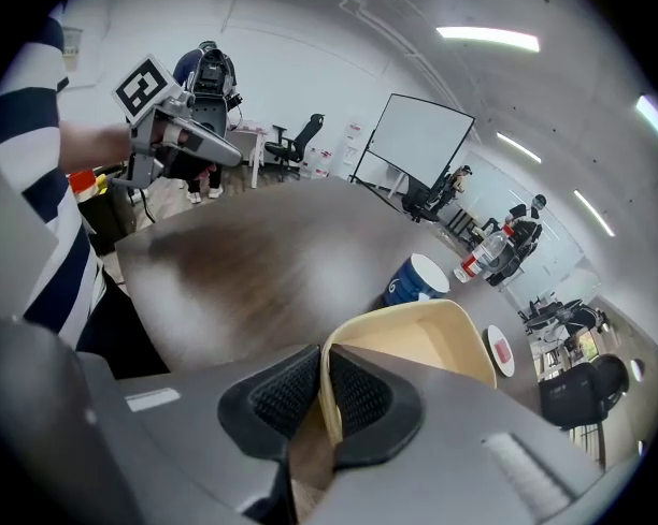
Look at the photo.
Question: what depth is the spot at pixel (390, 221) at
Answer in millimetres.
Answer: 554 millimetres

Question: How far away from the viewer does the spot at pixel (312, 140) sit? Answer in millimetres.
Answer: 2452 millimetres

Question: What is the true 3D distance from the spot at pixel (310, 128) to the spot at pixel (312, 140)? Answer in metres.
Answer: 0.387 metres

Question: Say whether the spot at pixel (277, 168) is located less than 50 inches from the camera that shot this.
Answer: no

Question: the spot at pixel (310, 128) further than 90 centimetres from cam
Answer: yes

